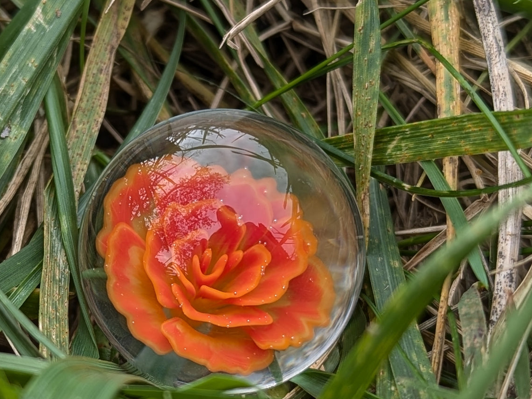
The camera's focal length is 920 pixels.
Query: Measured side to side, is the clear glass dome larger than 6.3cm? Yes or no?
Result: no
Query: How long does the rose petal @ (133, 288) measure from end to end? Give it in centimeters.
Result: I'd put the rose petal @ (133, 288) at 1.6cm.
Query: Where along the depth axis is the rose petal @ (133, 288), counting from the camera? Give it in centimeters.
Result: About 11.1cm.
